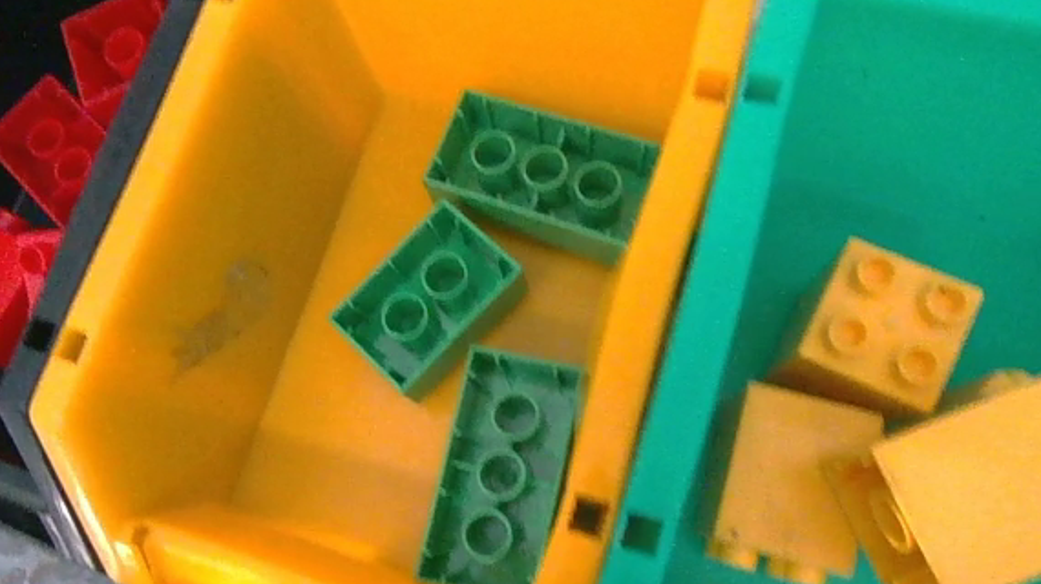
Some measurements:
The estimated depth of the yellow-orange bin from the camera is 21.9 cm.
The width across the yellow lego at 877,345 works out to 3.3 cm.
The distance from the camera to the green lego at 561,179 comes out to 19.5 cm.
